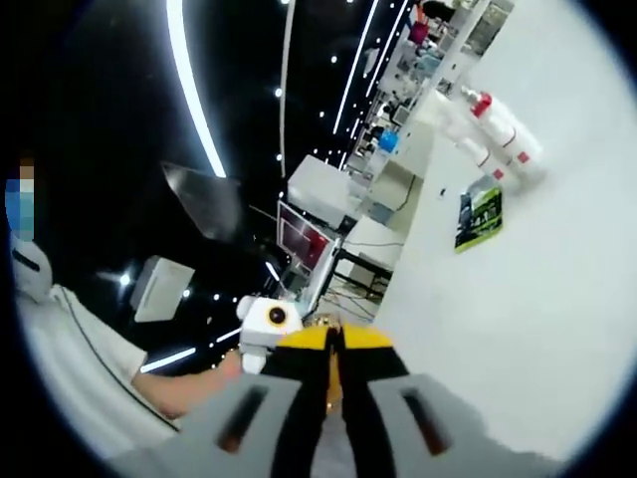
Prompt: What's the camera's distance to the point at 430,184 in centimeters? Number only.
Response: 63.5

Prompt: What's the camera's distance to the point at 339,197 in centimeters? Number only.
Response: 490.6

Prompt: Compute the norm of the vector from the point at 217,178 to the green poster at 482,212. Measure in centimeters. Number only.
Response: 66.5

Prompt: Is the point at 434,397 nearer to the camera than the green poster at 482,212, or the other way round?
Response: point at 434,397

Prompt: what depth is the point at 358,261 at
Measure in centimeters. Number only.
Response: 88.5

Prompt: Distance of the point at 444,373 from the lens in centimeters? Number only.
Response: 19.1

